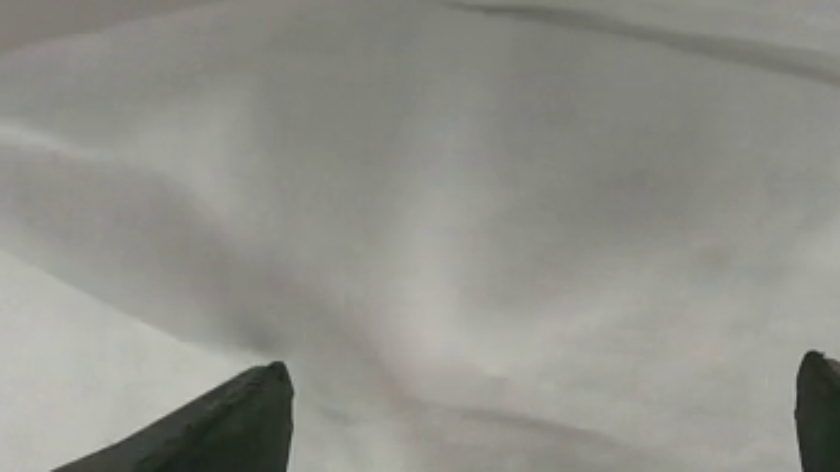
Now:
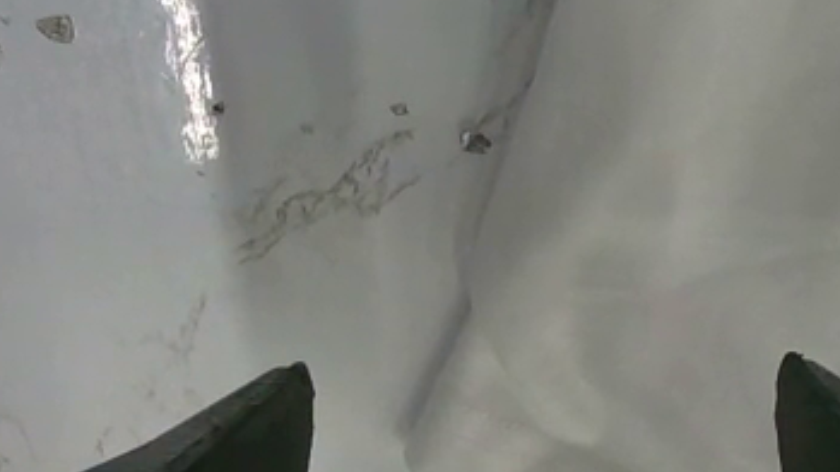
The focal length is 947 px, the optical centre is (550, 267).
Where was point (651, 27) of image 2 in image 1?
out of view
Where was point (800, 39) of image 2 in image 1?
out of view
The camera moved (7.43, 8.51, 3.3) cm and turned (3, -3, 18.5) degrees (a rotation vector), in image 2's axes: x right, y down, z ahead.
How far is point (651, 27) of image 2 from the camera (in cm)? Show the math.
Match in image 1: out of view, so can't triangulate
Estimated depth ≈ 16.7 cm
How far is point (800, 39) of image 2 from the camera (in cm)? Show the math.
Match in image 1: out of view, so can't triangulate
Estimated depth ≈ 17.2 cm
